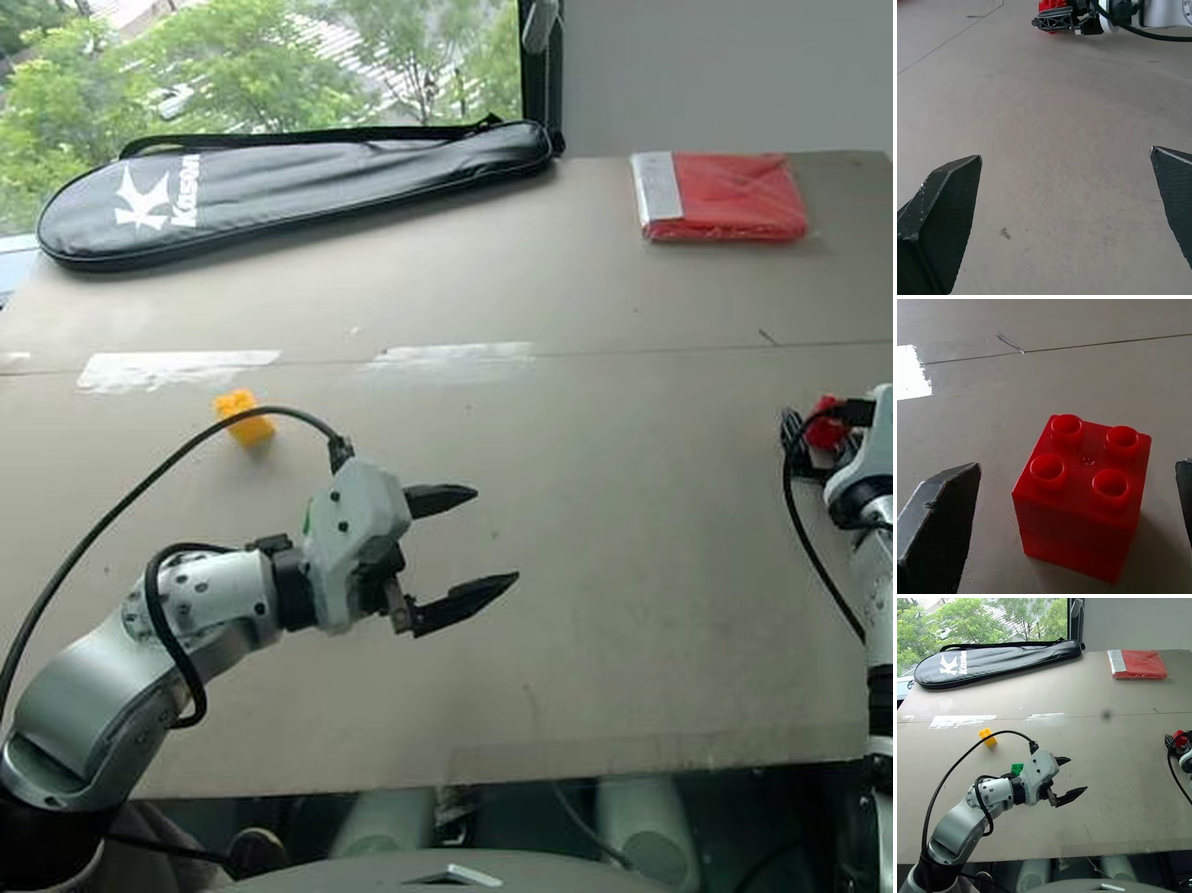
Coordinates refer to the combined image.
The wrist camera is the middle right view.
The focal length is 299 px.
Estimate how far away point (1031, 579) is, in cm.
10.0
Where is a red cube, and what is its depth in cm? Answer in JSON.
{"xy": [1081, 494], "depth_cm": 8.2}
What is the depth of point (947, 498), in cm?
7.3
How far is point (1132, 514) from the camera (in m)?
0.08
